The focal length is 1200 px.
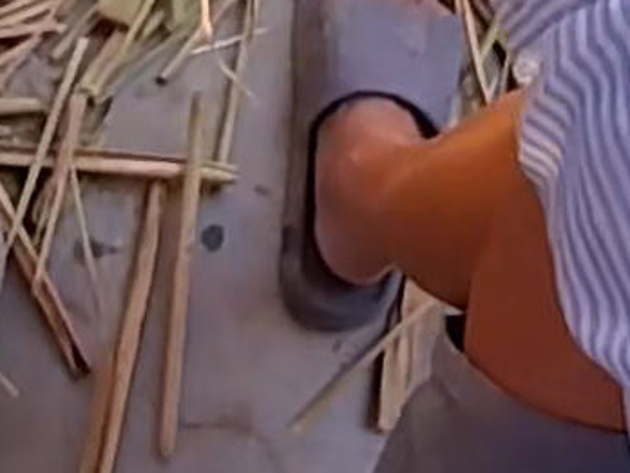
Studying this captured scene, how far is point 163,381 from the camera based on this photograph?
832 mm

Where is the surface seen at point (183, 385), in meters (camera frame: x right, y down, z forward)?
(-0.093, 0.105, 0.841)

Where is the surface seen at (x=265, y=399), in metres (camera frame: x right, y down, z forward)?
(-0.037, 0.117, 0.862)

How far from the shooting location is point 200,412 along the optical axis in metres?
0.848

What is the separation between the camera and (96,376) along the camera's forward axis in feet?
2.673

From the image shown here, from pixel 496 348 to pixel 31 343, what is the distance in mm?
425

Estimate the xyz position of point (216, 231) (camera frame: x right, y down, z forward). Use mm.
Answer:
(-71, -4, 851)

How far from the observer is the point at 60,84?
812mm

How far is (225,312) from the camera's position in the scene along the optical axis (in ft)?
2.794

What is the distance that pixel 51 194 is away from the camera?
0.793 meters

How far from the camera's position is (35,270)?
0.796 metres

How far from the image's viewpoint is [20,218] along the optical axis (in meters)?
0.791

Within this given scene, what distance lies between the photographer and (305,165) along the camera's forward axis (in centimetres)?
84.1
